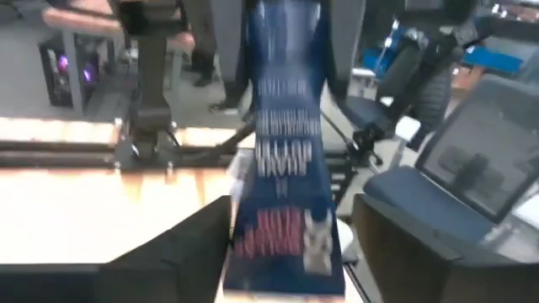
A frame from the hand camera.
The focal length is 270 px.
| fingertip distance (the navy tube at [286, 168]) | 3cm |
